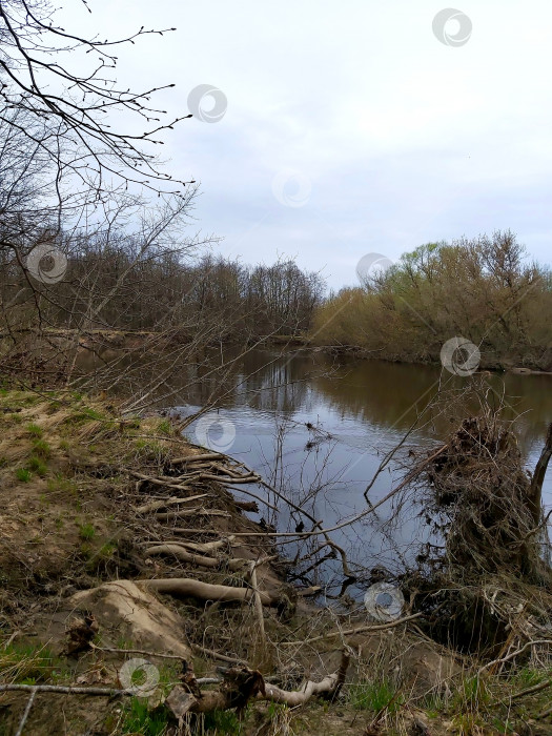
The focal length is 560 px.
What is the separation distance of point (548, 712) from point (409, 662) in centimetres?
164

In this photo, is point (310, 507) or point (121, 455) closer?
point (121, 455)

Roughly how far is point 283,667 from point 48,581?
190 cm

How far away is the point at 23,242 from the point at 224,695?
3.95 metres

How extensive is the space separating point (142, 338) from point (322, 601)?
444cm

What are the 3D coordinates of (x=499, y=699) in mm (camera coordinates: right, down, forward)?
(1131, 1675, 2809)

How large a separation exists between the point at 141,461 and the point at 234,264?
13.0 ft

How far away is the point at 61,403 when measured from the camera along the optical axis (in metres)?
4.62

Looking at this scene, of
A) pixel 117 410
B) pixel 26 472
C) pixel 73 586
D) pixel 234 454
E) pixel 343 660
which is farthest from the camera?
pixel 234 454

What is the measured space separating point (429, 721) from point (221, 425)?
10.9 meters

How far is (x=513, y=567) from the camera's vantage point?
594 cm

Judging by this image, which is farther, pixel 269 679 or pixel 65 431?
pixel 65 431

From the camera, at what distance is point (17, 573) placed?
3.97 m

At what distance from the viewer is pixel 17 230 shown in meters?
3.86

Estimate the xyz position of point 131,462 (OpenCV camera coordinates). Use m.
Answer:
(-1.75, 1.14, 6.76)

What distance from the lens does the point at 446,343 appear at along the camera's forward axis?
31.3m

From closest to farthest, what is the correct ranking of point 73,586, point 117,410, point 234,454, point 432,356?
point 73,586 < point 117,410 < point 234,454 < point 432,356

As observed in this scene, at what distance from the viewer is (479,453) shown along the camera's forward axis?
21.4ft

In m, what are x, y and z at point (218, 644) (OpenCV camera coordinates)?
(-0.42, 2.02, 4.07)

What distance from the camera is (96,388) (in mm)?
8742

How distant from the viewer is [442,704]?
287cm

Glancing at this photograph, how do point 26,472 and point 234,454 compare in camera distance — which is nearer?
point 26,472

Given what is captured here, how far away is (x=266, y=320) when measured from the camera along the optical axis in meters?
9.48
